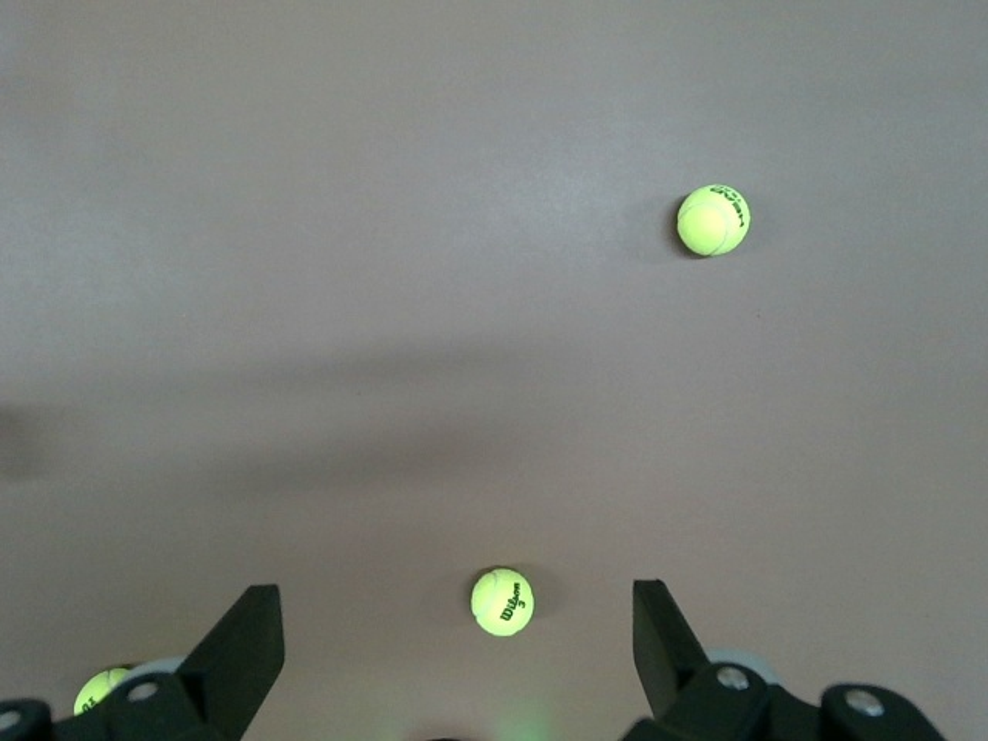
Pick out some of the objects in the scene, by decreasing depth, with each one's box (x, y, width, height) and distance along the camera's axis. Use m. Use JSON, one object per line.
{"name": "yellow tennis ball", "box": [471, 568, 63, 70], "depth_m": 0.633}
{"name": "yellow tennis ball", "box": [678, 184, 72, 72], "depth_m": 0.557}

